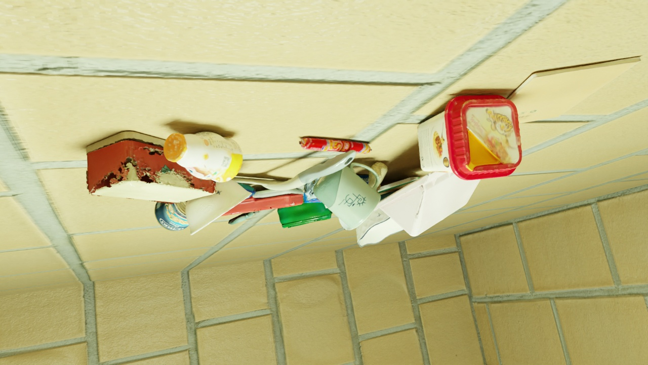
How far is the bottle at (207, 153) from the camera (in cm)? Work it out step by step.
Edge pixels: (164, 141), (240, 167)
True size ≈ 10.4 cm
Size in pixels = sqrt((240 - 164)^2 + (167 - 141)^2) = 80 px
Focal length ≈ 460 px
Depth = focal length * true size / size in pixels = 460 * 10.4 / 80 = 59.8 cm
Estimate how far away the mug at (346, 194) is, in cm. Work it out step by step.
Edge pixels: (320, 178), (360, 224)
True size ≈ 11.5 cm
Size in pixels = sqrt((360 - 320)^2 + (224 - 178)^2) = 61 px
Depth = focal length * true size / size in pixels = 460 * 11.5 / 61 = 86.7 cm
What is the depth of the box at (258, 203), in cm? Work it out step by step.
Edge pixels: (222, 214), (303, 202)
True size ≈ 17.2 cm
Size in pixels = sqrt((303 - 222)^2 + (214 - 202)^2) = 82 px
Depth = focal length * true size / size in pixels = 460 * 17.2 / 82 = 96.5 cm
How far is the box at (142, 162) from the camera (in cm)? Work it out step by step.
Edge pixels: (86, 172), (215, 184)
True size ≈ 17.9 cm
Size in pixels = sqrt((215 - 86)^2 + (184 - 172)^2) = 130 px
Depth = focal length * true size / size in pixels = 460 * 17.9 / 130 = 63.3 cm
